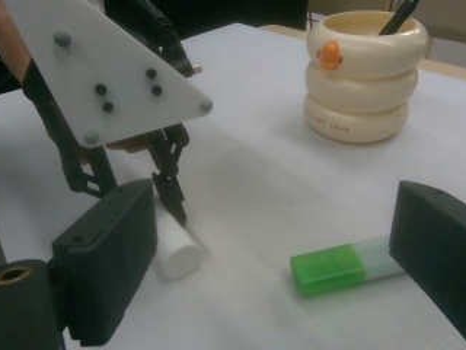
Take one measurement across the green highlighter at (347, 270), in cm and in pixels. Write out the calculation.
Physical size: about 2.5 cm
Edges: (341, 245), (351, 286)
Size in pixels = sqrt((351 - 341)^2 + (286 - 245)^2) = 42 px
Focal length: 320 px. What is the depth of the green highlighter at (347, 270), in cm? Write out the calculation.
Distance from the camera = focal length * physical size / size in pixels = 320 * 2.5 / 42 = 19.0 cm
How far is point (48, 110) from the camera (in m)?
0.171
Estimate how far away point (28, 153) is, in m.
0.330
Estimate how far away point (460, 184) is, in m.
0.257
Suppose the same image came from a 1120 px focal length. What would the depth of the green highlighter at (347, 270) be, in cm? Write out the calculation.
Distance from the camera = focal length * physical size / size in pixels = 1120 * 2.5 / 42 = 66.7 cm
